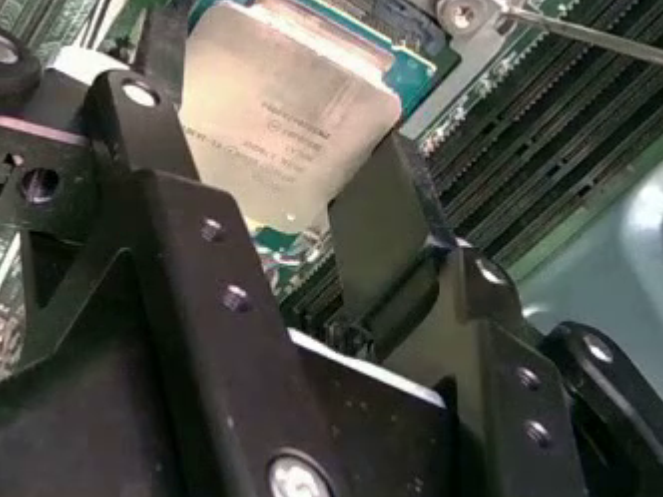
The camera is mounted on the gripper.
The distance of the point at (546, 96) from the cpu located at (294, 106) is about 64 millimetres.
From the viewpoint of this photo, the cpu located at (294, 106) is 146 millimetres away.
Looking at the point at (78, 4) and the point at (632, 132), what sits nearer the lens is the point at (78, 4).
From the lens, the point at (598, 256) is about 202 millimetres away.
The range offset of the point at (644, 40) beyond the point at (182, 334) is 100 millimetres.
Between the point at (546, 96) and the point at (108, 244), the one that comes first in depth is the point at (108, 244).
